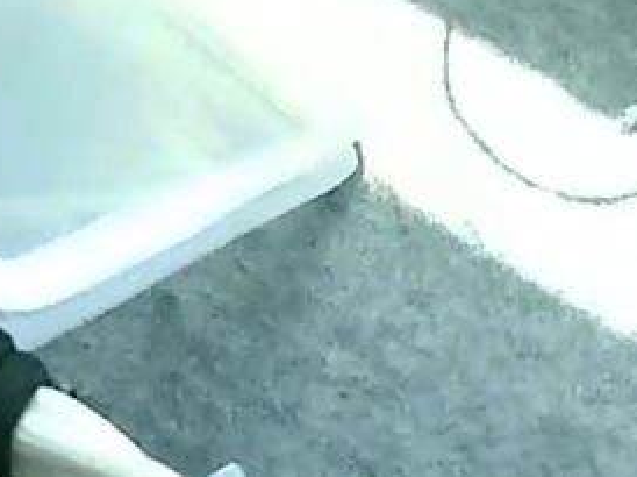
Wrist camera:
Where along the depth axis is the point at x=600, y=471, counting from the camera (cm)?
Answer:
Close to 30.2 centimetres.
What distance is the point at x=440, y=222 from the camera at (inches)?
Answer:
12.9 inches, roughly.
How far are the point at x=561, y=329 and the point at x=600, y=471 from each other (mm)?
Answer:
Around 45 millimetres.
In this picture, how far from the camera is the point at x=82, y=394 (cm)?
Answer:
Maybe 27.9 centimetres.
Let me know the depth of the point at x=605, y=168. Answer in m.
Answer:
About 0.351 metres from the camera.
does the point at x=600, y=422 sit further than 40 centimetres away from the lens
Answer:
no
